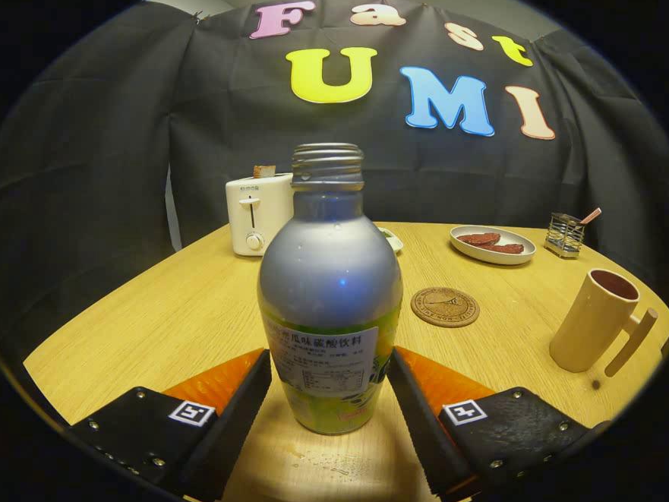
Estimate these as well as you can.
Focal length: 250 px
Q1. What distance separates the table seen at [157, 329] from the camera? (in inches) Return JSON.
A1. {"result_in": 9.4}

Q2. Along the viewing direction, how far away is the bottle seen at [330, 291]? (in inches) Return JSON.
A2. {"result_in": 3.3}

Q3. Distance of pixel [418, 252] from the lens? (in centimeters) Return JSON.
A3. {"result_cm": 47.2}

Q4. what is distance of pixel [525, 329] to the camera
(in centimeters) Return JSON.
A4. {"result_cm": 21.8}

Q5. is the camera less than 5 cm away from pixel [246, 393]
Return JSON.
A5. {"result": false}

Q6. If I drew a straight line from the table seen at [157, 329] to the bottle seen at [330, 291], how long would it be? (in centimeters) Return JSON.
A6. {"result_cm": 28.5}

